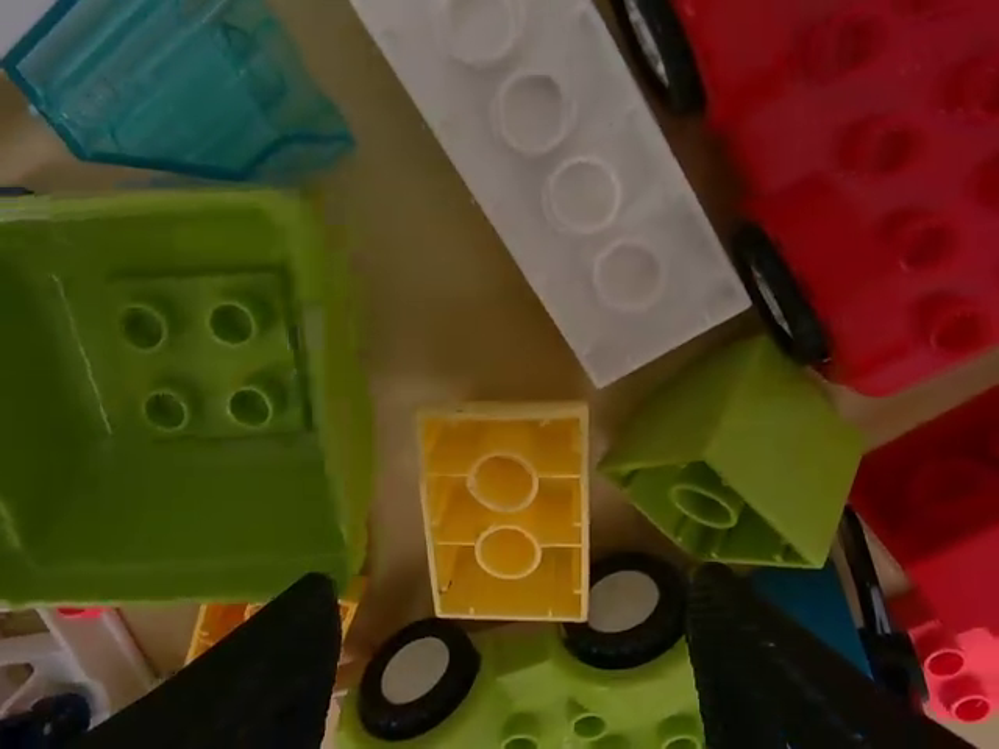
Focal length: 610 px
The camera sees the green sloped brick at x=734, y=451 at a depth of 4.2 inches.
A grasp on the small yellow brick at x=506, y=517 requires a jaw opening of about 1.3 inches.
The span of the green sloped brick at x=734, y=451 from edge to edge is 1.7 inches.
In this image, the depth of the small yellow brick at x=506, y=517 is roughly 4.8 inches.
